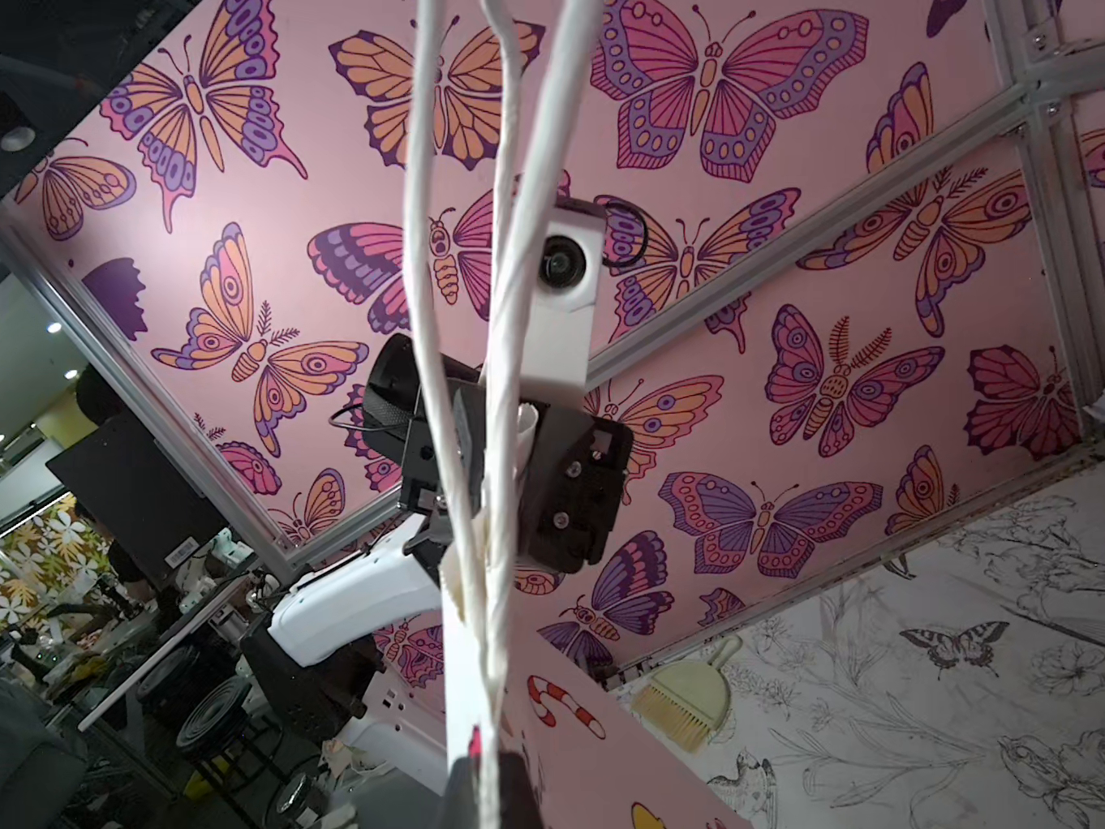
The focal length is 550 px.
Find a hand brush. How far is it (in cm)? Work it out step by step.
Location: (685, 697)
Opposite edges: (673, 663), (728, 707)
Span in the image = sqrt((728 - 673)**2 + (707 - 663)**2) = 70 px
Physical span ~ 8.9 cm
Distance from the camera = focal length * physical span / span in the image = 550 * 8.9 / 70 = 69.9 cm
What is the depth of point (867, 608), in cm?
65.7
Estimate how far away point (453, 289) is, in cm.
67.5
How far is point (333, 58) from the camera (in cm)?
59.3
